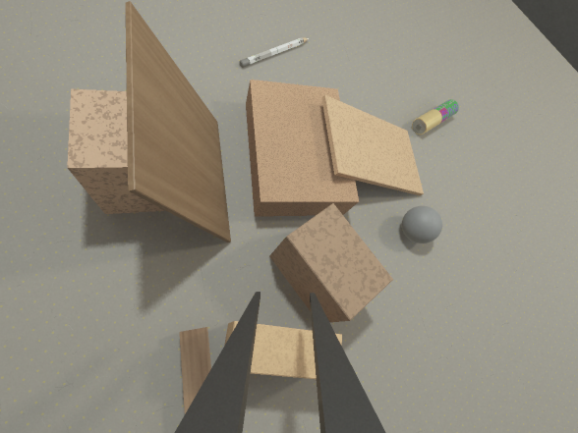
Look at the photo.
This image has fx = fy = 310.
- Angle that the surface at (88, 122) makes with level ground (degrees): 0 deg
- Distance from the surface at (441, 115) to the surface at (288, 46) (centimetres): 20.8 centimetres
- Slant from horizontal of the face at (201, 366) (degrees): 0 deg
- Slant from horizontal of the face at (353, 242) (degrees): 0 deg
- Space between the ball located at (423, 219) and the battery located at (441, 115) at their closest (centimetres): 11.0 centimetres
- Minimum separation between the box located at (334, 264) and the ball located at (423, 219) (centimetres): 7.8 centimetres
